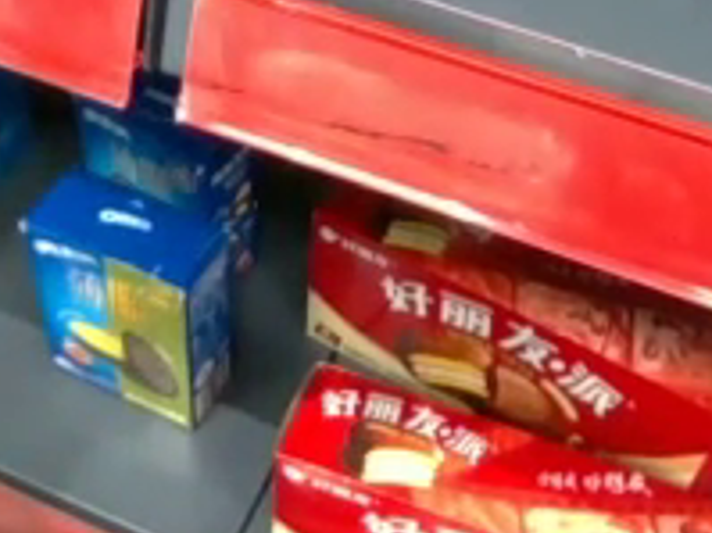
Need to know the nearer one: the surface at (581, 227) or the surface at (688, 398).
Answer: surface at (581, 227)
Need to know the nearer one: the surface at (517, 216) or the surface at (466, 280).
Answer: surface at (517, 216)
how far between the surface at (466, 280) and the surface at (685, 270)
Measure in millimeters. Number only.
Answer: 312
